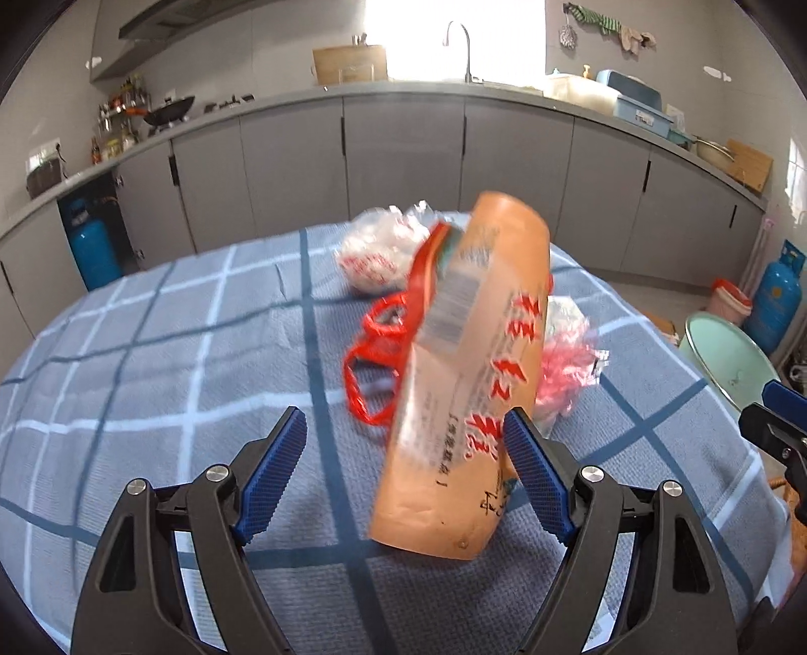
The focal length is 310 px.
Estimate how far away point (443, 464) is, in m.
0.106
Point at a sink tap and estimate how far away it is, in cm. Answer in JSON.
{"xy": [469, 78], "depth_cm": 107.6}
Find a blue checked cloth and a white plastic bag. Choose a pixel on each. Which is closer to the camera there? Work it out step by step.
Blue checked cloth: pixel (180, 362), depth ≈ 21.9 cm
White plastic bag: pixel (382, 242), depth ≈ 27.1 cm
Comparison: 21.9 < 27.1
Closer to the camera: blue checked cloth
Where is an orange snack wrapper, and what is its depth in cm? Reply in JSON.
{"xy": [474, 351], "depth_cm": 12.4}
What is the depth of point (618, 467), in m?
0.150
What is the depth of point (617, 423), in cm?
17.6
